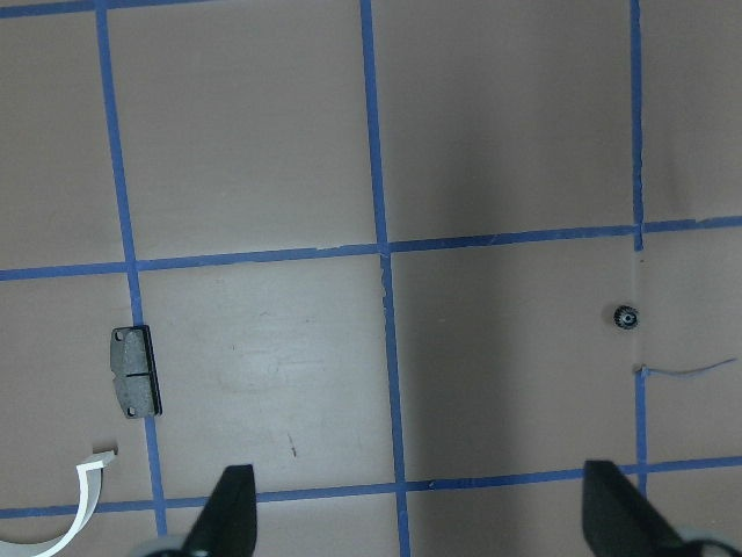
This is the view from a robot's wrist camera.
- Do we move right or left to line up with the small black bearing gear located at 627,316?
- Right
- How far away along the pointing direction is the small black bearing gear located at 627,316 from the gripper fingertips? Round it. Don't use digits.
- Fourteen inches
